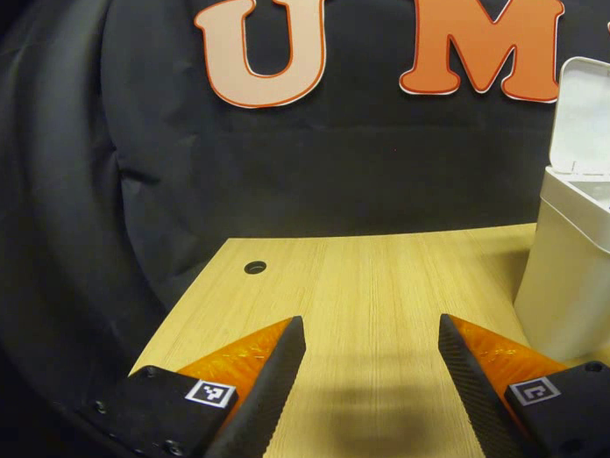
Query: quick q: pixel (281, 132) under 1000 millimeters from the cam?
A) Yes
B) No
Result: A)
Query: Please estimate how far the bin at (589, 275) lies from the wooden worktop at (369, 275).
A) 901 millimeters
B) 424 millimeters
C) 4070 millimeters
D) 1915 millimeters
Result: B)
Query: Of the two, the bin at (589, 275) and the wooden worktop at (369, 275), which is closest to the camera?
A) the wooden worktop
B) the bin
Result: B)
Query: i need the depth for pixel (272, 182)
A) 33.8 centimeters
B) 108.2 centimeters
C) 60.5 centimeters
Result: C)
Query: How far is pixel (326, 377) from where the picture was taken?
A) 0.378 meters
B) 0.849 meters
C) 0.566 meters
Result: A)
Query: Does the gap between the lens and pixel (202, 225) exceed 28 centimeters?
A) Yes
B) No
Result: A)
